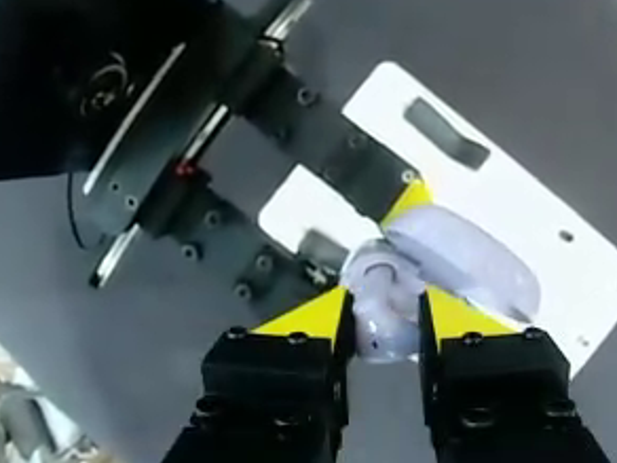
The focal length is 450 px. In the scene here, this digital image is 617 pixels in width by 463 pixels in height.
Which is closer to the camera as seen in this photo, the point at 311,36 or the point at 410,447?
the point at 311,36

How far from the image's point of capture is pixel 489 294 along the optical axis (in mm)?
107

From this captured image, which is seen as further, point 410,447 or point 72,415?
point 72,415

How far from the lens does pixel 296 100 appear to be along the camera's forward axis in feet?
0.416

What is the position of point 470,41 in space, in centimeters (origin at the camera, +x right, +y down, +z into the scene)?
(11.9, -14.1, 29.6)

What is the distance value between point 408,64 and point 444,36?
0.035m

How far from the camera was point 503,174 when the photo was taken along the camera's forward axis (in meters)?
0.307

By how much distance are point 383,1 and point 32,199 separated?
14.44 inches

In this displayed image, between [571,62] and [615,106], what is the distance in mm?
54

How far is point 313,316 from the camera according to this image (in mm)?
104

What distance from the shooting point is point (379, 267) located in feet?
0.363

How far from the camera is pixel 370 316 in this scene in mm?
109

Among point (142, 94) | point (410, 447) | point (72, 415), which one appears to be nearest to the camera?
point (142, 94)

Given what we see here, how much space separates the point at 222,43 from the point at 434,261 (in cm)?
8.2

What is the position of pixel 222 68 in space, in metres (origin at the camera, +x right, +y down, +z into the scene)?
(-0.025, -0.044, 0.119)

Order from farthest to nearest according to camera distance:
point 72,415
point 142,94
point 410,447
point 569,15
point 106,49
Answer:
1. point 72,415
2. point 410,447
3. point 569,15
4. point 142,94
5. point 106,49

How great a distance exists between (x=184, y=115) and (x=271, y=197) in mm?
216

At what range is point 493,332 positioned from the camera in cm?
8.8

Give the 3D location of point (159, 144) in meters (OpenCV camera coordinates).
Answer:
(-0.044, -0.023, 0.123)

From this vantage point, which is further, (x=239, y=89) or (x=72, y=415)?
(x=72, y=415)

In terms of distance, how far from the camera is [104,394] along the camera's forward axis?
40.3 cm

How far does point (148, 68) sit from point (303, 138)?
49mm

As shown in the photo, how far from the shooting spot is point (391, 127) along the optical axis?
31.2 cm
